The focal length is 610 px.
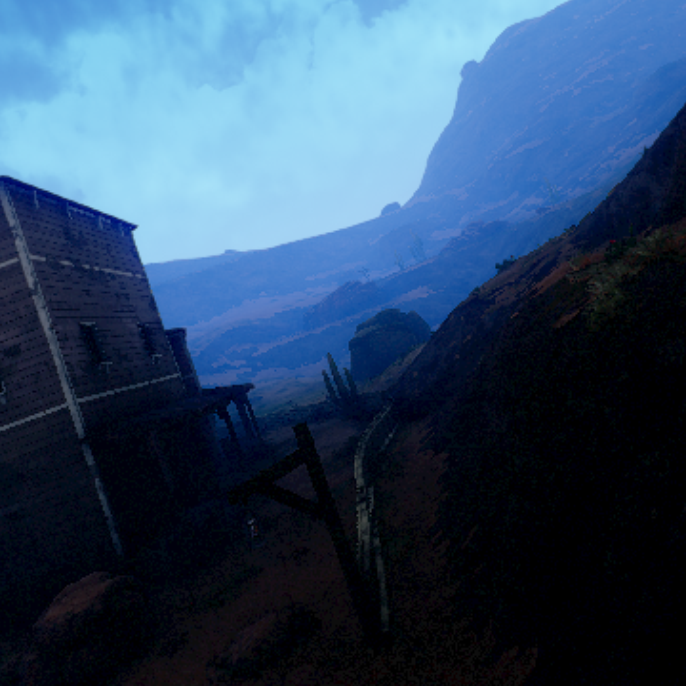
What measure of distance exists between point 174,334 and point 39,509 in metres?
13.1

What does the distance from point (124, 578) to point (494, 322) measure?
1836 centimetres

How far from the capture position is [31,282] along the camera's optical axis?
613 inches

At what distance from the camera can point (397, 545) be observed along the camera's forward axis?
37.1 ft

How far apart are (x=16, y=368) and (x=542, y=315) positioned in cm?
1302

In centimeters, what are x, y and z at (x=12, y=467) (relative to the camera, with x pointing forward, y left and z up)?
(1579, 849, -315)

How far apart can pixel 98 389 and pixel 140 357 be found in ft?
11.6

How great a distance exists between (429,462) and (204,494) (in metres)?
8.08

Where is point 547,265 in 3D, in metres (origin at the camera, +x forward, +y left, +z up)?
(26.45, -8.88, 3.42)

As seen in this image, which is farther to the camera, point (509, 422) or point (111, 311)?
point (111, 311)

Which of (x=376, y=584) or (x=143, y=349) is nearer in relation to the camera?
(x=376, y=584)

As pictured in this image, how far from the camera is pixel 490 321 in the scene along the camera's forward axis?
26.5 metres

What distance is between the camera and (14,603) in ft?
52.6

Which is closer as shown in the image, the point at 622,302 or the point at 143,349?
the point at 622,302

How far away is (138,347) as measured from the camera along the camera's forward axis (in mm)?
20639

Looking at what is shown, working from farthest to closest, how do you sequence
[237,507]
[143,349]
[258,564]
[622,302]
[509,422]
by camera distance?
[143,349] → [237,507] → [258,564] → [509,422] → [622,302]

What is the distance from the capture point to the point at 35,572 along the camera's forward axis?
15.9 meters

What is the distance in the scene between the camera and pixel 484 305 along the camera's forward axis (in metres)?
28.3

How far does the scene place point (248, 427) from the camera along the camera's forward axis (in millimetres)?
31408

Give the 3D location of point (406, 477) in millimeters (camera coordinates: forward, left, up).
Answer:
(16055, -1629, -3397)

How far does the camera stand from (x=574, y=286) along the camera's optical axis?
977 cm

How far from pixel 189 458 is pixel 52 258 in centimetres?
857

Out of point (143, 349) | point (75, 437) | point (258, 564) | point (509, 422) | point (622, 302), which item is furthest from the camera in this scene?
point (143, 349)
